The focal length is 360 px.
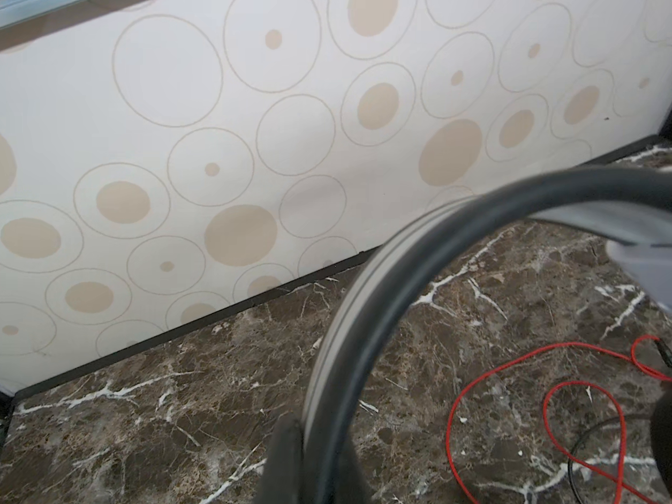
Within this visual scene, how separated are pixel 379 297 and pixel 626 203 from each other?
0.057 meters

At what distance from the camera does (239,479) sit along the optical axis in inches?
15.97

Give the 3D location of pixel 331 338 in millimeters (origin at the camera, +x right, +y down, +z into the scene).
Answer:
(-1, 18, 81)

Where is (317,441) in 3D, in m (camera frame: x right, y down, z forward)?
(-0.004, 0.033, 0.070)

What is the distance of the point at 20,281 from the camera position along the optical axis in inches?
16.83

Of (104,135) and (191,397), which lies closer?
(104,135)

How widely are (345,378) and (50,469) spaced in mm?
565

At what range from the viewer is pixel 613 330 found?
45.3cm

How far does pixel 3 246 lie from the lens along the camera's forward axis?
0.392 metres

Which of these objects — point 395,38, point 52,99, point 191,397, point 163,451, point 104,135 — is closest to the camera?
point 52,99

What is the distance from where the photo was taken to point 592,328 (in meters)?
0.458

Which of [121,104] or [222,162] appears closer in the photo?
[121,104]

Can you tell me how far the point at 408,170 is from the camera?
545 millimetres

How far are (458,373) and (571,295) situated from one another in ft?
0.598

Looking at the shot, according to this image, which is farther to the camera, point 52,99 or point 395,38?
point 395,38

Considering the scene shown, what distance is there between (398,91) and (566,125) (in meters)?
0.323

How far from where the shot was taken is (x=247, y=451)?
0.423 metres

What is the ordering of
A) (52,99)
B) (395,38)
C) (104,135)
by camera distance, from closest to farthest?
(52,99) → (104,135) → (395,38)

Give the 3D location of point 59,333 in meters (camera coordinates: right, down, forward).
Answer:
(-0.402, 0.110, 0.498)

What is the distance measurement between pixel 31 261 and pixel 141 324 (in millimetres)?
173

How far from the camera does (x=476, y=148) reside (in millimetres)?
563

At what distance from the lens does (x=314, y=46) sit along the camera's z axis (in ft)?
1.247

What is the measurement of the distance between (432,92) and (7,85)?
464mm
